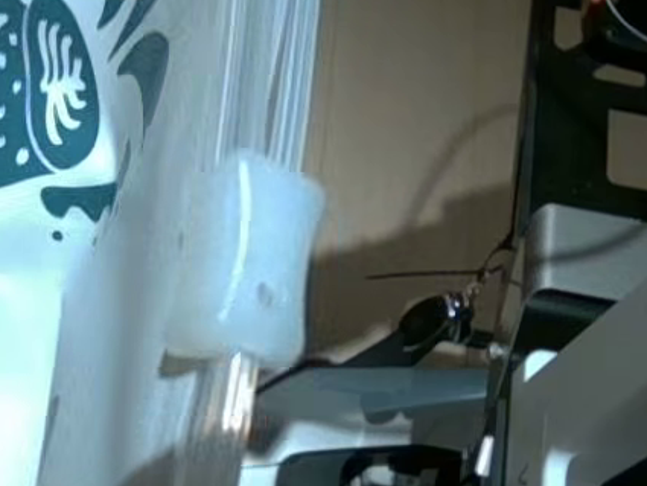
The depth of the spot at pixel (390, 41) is 1367 millimeters.
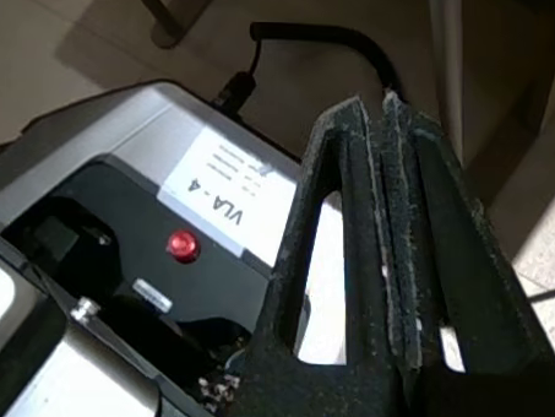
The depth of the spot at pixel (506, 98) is 948 millimeters.
